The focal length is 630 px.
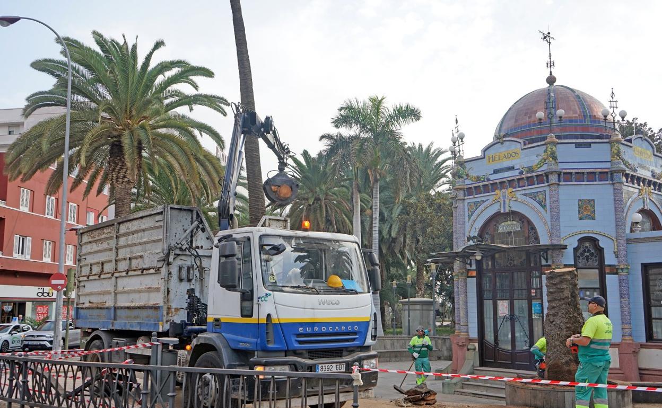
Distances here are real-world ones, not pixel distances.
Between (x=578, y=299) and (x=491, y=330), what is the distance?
6.14 meters

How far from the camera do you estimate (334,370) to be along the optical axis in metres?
8.46

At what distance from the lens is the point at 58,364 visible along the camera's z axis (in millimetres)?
8602

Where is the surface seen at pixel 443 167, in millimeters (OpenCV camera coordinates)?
(6516, -2110, 36844)

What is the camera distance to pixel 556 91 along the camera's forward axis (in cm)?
1936

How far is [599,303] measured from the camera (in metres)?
8.64

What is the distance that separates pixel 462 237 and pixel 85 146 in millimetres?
11172

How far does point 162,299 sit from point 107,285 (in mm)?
2421

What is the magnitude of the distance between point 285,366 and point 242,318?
2.88ft

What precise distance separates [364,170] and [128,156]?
13.1m

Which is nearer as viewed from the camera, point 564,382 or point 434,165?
point 564,382

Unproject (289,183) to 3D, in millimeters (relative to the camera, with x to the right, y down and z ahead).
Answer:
(-732, -364, 11297)

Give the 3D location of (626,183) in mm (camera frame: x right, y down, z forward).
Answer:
(7685, -545, 16516)

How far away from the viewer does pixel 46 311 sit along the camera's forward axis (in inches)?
1566

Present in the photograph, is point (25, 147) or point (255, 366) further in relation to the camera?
point (25, 147)

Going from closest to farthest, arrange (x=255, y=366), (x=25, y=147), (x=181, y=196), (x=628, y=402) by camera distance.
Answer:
(x=255, y=366)
(x=628, y=402)
(x=25, y=147)
(x=181, y=196)

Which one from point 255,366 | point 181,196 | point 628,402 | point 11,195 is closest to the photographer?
point 255,366

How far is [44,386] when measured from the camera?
29.1 ft

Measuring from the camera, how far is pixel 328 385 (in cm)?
751

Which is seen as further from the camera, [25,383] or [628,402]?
[628,402]

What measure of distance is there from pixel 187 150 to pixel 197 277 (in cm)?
1010

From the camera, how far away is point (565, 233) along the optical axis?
1623cm

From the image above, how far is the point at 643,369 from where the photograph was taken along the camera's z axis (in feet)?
50.6
